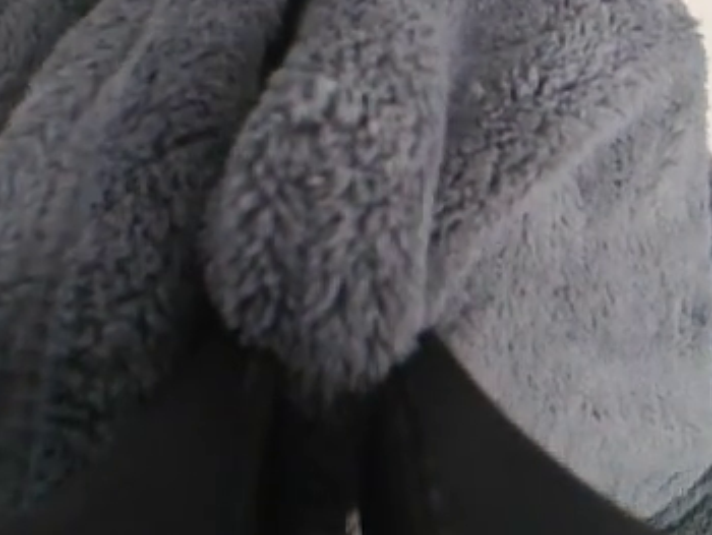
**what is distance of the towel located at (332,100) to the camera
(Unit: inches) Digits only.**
4.1

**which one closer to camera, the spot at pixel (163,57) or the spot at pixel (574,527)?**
spot at pixel (574,527)

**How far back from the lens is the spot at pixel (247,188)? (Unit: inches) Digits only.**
4.0

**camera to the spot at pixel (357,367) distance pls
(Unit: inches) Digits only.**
3.9

